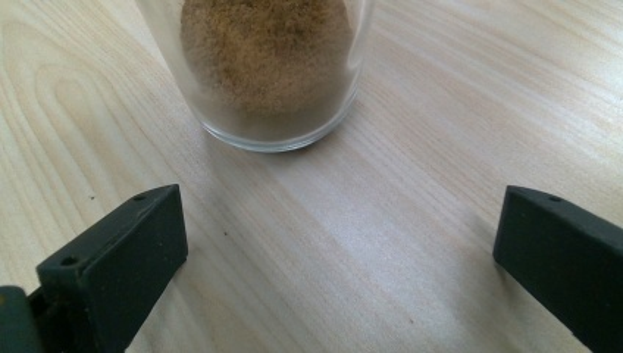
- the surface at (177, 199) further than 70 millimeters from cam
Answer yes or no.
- yes
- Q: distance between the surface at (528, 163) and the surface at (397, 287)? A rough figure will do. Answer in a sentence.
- They're about 80 millimeters apart.
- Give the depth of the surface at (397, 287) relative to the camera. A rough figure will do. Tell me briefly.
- Roughly 111 millimeters from the viewpoint.
